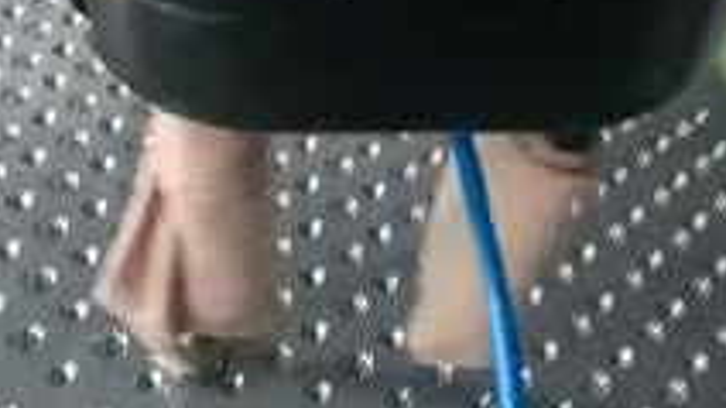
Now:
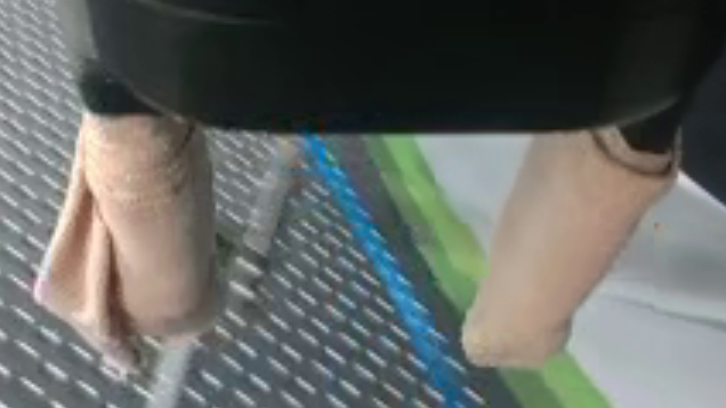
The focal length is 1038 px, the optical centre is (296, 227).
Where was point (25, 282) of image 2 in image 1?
hidden
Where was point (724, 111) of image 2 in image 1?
out of view
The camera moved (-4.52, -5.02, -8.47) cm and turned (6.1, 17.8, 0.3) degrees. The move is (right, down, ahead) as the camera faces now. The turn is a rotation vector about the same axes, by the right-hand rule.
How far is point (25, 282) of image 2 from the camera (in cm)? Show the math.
Match in image 1: hidden, so can't triangulate
Estimated depth ≈ 42.2 cm
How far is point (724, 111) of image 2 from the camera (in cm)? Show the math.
Match in image 1: out of view, so can't triangulate
Estimated depth ≈ 81.5 cm
